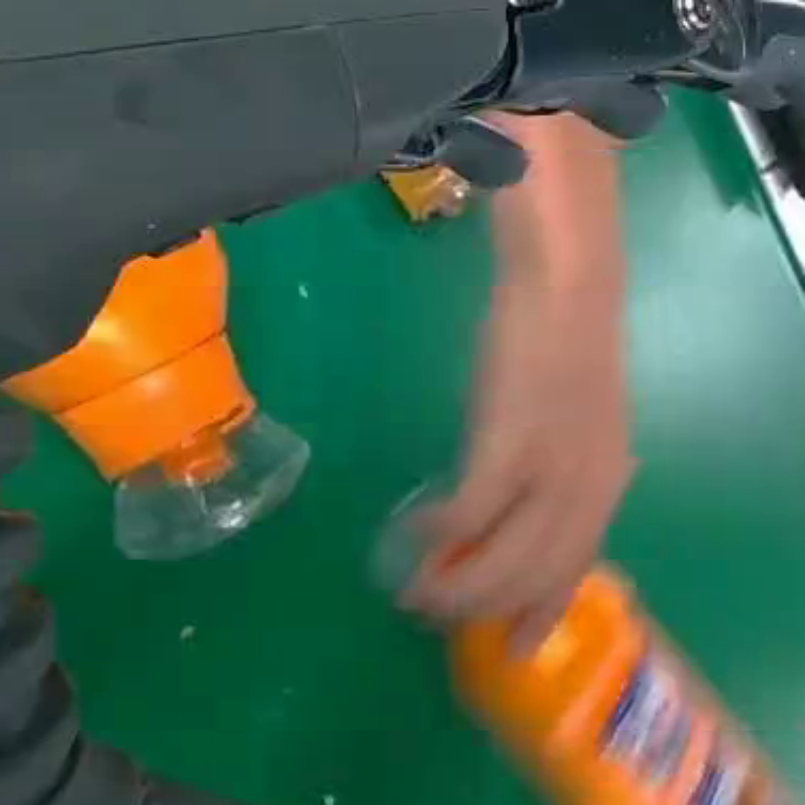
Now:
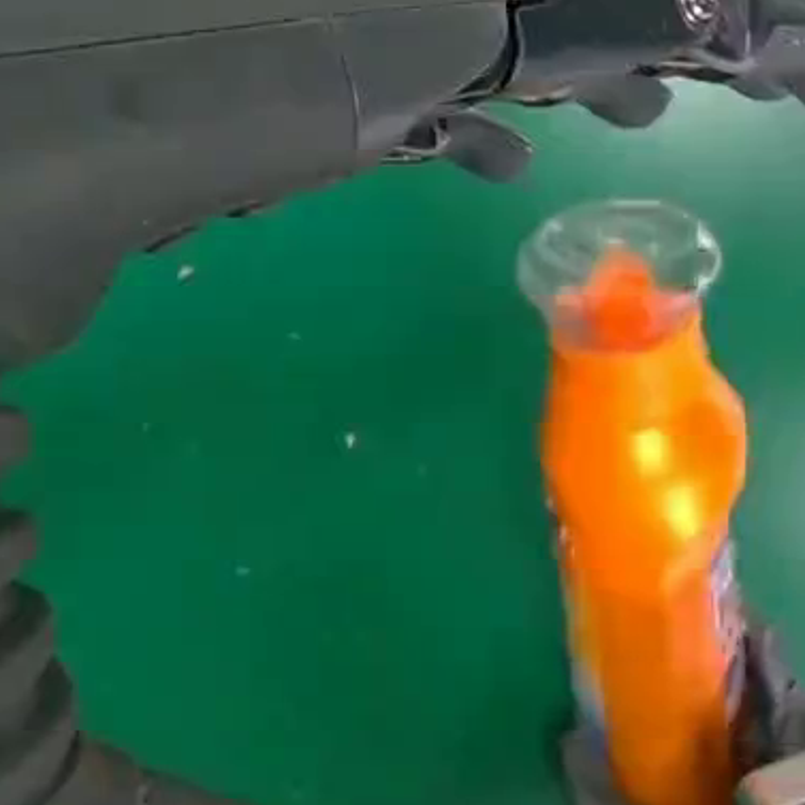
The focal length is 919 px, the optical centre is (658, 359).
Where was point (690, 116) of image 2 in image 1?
[676, 437]
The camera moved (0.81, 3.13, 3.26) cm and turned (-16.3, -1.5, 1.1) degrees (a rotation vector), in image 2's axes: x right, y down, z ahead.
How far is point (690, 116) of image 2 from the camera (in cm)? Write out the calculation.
Match in image 1: (676, 437)
Lens distortion: small
With the camera's turn undone = (676, 437) rotated by (16.3, 1.5, -1.1) degrees = (700, 172)
Shift in y = 172 - 116 = 56 px
Pixels from centre = 172 - 359 = -187 px
Depth = (focal length × move down - pixels from centre × move ahead) / shift = (919 × 3.13 - (-187) × 3.26) / 56 = (2876.47 - (-609.62)) / 56 = 3486.09 / 56 = 62.3 cm
